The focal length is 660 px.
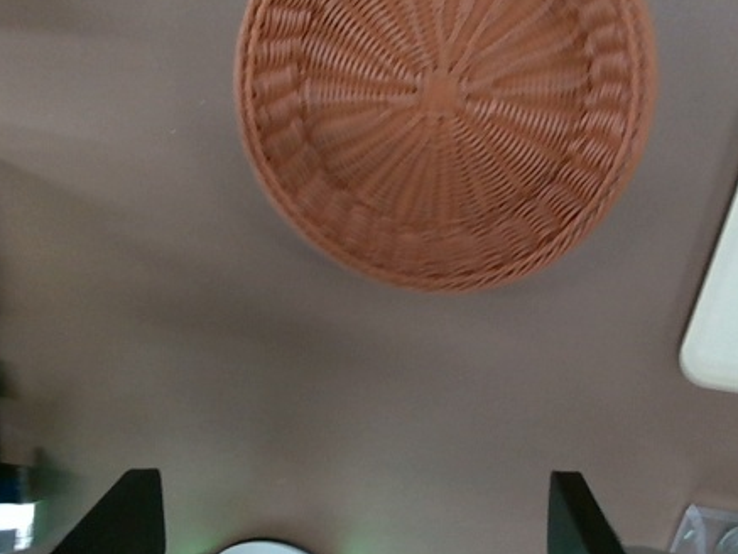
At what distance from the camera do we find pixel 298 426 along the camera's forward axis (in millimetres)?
646

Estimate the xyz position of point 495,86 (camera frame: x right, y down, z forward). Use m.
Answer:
(0.095, -0.143, 0.486)

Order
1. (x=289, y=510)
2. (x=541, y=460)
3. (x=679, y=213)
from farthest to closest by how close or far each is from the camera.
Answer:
1. (x=289, y=510)
2. (x=541, y=460)
3. (x=679, y=213)

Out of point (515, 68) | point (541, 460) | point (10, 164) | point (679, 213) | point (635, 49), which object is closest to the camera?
point (635, 49)

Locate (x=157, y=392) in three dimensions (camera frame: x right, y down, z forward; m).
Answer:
(-0.204, 0.112, 0.651)

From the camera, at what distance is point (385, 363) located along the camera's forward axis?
1.990 feet

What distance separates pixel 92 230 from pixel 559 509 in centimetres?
54.6

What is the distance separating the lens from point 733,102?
47.9cm

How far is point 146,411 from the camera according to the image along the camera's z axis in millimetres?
662

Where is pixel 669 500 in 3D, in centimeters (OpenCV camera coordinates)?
(29.5, 22.0, 62.5)

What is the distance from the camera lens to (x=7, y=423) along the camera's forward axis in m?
0.688

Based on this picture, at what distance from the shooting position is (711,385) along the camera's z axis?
569 mm

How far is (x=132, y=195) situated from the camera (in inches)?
22.63

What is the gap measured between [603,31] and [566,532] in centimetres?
40.1

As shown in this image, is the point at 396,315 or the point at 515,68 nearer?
the point at 515,68

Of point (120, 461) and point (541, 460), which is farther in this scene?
point (120, 461)

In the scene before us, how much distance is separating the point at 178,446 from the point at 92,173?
0.927 ft

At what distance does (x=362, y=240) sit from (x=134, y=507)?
396 mm

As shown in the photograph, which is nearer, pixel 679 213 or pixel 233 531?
pixel 679 213

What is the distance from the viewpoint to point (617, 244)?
0.534 m

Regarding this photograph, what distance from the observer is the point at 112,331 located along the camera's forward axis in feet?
2.069

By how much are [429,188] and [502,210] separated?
6.1 centimetres

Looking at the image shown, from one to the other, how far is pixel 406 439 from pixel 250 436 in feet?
0.506
